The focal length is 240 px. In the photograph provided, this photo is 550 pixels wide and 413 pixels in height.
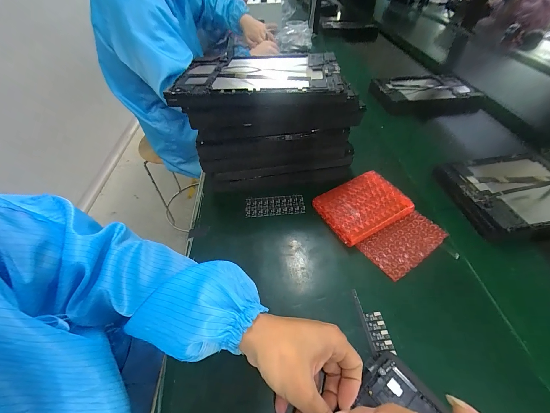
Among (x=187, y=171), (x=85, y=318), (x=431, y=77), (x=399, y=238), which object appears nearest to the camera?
(x=85, y=318)

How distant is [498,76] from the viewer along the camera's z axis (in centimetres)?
117.7

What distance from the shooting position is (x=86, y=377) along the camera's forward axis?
0.204 meters

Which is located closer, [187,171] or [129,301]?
[129,301]

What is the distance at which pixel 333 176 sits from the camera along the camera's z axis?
0.424 meters

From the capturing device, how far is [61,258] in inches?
8.73

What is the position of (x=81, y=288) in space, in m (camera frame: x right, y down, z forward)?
(-0.192, 0.082, 0.235)

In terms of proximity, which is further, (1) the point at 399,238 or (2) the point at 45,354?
(1) the point at 399,238

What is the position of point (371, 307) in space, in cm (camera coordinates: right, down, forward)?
(11.6, 12.2, 28.5)

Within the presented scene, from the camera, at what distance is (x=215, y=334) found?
19.8 cm

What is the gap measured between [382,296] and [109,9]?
2.599 feet

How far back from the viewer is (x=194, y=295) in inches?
8.42

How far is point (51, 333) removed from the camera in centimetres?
18.0

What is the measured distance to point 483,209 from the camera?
35.9 centimetres

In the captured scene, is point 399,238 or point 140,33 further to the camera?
point 140,33

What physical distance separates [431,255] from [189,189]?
130.0 centimetres

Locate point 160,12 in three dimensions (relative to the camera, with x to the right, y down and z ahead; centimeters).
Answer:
(-26.8, -45.3, 55.3)

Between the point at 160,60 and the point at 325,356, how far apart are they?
688 millimetres

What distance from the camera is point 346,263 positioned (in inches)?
12.72

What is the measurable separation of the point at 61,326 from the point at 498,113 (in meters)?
0.901

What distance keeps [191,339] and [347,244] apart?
23.2 centimetres

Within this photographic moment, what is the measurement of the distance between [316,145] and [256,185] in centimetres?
12.1

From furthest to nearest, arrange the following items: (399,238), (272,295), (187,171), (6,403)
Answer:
(187,171) → (399,238) → (272,295) → (6,403)
